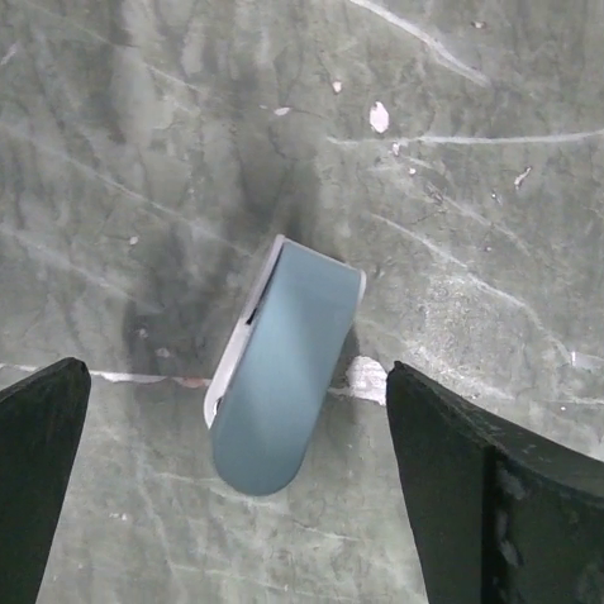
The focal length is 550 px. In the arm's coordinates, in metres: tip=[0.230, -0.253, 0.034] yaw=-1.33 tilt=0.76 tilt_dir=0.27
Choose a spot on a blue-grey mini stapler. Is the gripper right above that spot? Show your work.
Blue-grey mini stapler: at (285, 374)
Spot straight below the gripper: (234, 371)
Gap right in the picture ≈ 0.013 m
Gap up in the picture ≈ 0.004 m
Picture right, in the arm's axes = (cos(yaw), sin(yaw)) = (cos(-1.33), sin(-1.33)) = (0.238, -0.971)
Picture up, in the arm's axes = (-sin(yaw), cos(yaw)) = (0.971, 0.238)
Move = gap right · picture right + gap up · picture up = 0.013 · (0.238, -0.971) + 0.004 · (0.971, 0.238) = (0.007, -0.012) m
Target = tip + move = (0.230, -0.253) + (0.007, -0.012) = (0.237, -0.265) m
Distance to move = √(0.007² + (-0.012)²) = 0.014 m
Lined up (within 0.02 m)? 0.014 < 0.02, so yes
